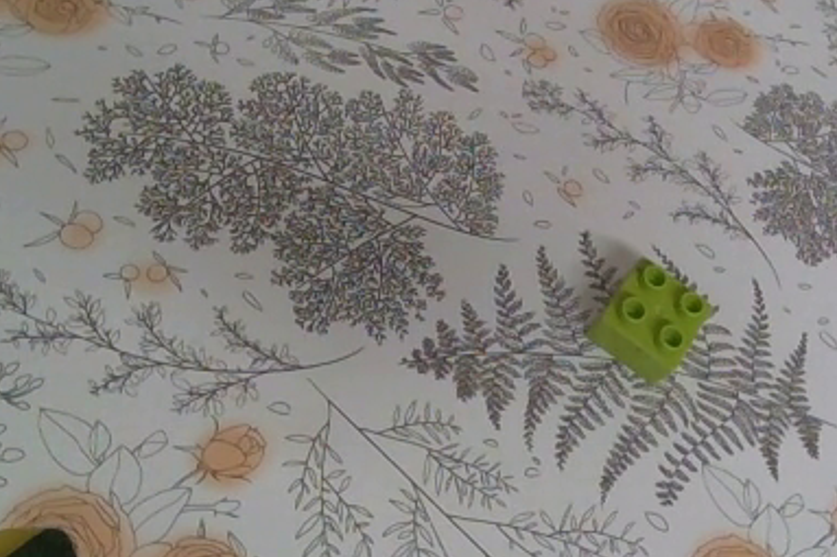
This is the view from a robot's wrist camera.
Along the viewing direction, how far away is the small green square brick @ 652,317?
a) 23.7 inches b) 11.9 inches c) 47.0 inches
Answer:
b
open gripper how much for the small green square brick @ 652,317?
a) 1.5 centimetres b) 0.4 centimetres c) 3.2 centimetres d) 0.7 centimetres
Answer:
c
